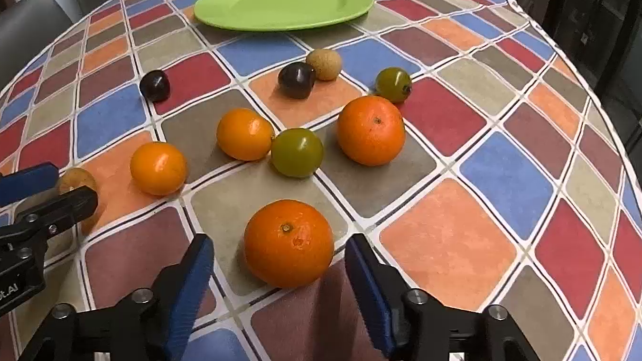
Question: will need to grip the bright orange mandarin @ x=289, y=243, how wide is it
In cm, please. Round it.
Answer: My estimate is 4 cm.

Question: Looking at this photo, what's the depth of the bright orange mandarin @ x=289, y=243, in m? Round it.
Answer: Depth: 0.11 m.

